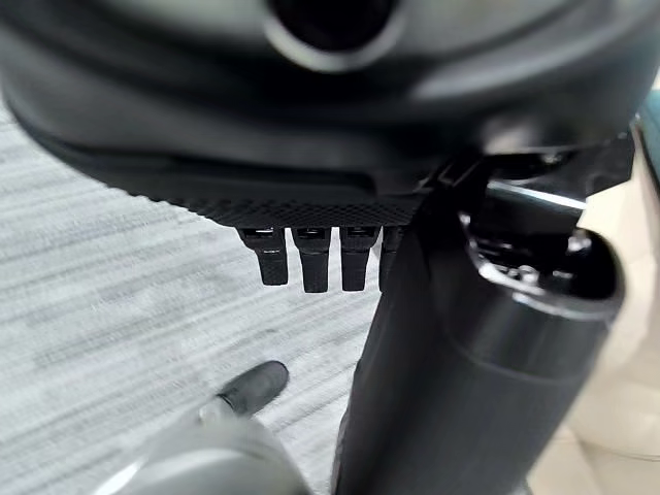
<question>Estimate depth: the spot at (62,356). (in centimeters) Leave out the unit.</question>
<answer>50.2</answer>
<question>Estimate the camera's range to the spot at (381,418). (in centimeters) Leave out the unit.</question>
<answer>7.0</answer>
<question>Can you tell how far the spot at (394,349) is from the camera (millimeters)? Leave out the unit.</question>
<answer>67</answer>
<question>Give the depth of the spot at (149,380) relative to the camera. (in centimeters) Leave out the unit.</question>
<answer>52.3</answer>
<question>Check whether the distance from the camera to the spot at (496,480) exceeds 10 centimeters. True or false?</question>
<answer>false</answer>
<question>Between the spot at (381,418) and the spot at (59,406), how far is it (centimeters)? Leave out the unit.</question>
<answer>65.1</answer>
